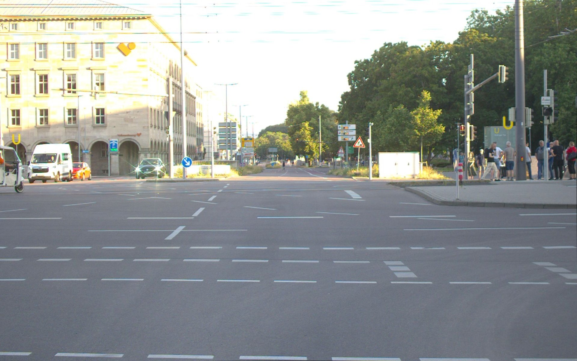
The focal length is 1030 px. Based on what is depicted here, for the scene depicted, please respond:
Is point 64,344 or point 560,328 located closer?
point 64,344

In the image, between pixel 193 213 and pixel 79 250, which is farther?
pixel 193 213

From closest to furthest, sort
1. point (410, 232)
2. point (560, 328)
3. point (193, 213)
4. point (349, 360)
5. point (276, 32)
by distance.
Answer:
point (349, 360) → point (560, 328) → point (410, 232) → point (193, 213) → point (276, 32)

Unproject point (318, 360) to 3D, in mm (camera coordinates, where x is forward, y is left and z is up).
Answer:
(7954, -249, -1406)

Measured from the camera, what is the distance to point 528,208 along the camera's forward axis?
973 inches

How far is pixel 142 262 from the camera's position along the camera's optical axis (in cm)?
1446

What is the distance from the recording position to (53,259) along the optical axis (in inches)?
587

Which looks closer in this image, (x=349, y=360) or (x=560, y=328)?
(x=349, y=360)

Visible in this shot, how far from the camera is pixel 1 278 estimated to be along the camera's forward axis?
1256 cm

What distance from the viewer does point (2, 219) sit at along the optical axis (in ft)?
75.3

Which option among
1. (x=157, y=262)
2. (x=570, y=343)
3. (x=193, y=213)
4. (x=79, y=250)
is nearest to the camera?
(x=570, y=343)

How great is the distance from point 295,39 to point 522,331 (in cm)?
3052

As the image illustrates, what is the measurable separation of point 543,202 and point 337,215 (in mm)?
5399

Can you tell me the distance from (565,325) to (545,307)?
106 centimetres

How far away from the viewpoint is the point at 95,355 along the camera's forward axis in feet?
26.1

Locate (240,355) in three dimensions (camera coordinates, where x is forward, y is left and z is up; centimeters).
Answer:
(806, 36, -139)

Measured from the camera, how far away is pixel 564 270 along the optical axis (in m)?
13.7

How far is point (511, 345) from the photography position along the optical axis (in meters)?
8.65

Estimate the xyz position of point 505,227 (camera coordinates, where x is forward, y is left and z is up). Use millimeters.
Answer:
(19979, -4242, -983)

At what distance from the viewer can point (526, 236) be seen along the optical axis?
1808 centimetres

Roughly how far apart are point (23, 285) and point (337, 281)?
12.2 ft

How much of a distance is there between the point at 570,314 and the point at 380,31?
2675cm

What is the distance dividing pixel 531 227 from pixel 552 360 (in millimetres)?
12161
